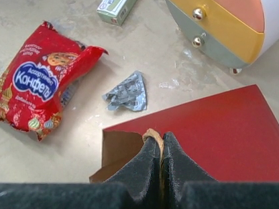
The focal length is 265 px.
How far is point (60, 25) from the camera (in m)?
0.628
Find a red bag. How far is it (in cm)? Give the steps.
Pixel: (39, 82)
Opposite edges: (10, 125), (70, 38)
Size in the image = √((70 - 10)² + (125 - 38)²) = 106 px
Actual size ≈ 21.4 cm
Depth = focal length × actual size / size in the image = 265 × 21.4 / 106 = 53.5 cm
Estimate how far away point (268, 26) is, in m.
0.352
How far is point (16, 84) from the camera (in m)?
0.514
